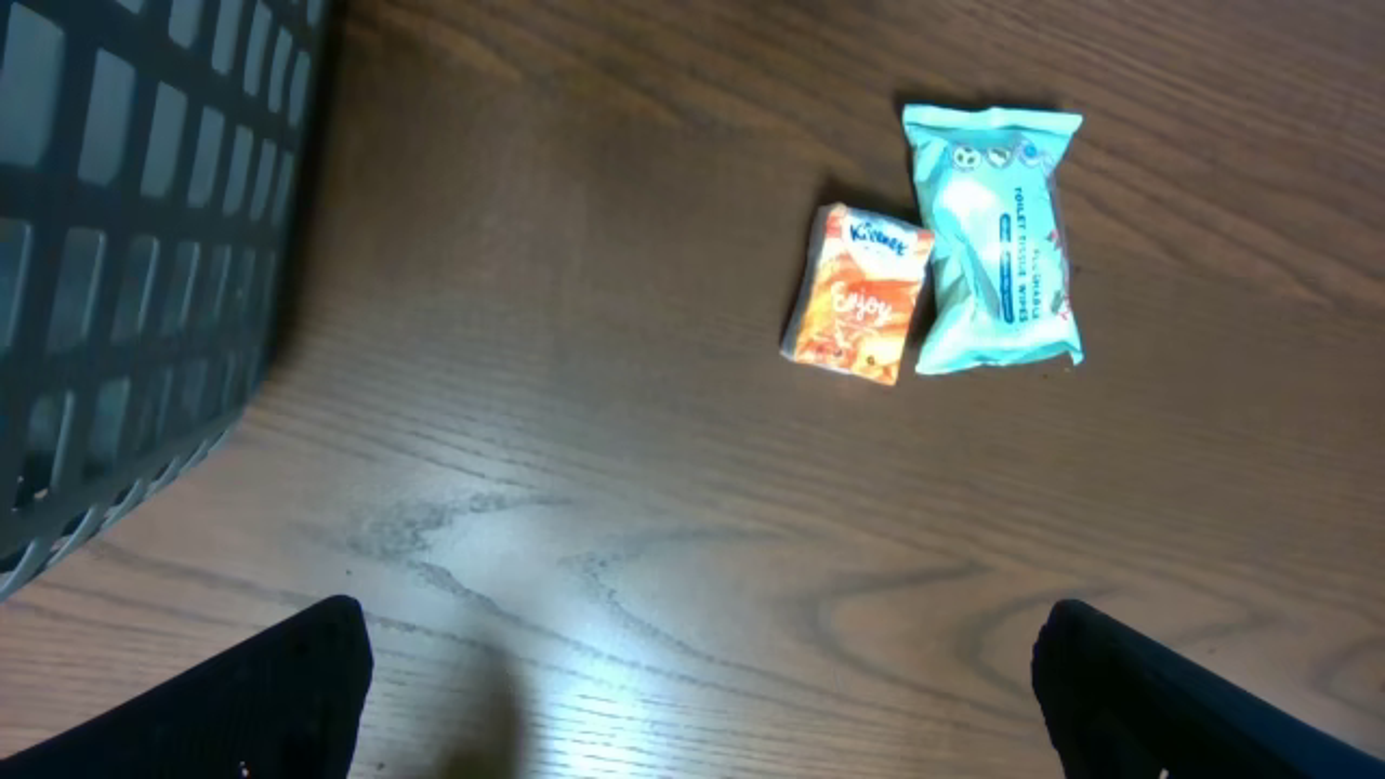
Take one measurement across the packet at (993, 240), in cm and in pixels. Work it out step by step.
Actual size ≈ 11.9 cm
Edges: (992, 108), (994, 363)
Size in the image = √((994 - 992)² + (363 - 108)²) = 255 px
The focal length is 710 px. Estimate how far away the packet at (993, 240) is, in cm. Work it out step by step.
Depth = focal length · actual size / size in the image = 710 · 11.9 / 255 = 33.1 cm
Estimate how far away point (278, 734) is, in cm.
7.9
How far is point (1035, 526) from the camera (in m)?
0.375
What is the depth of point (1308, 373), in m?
0.391
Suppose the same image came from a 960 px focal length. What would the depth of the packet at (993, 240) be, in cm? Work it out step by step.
Depth = focal length · actual size / size in the image = 960 · 11.9 / 255 = 44.8 cm
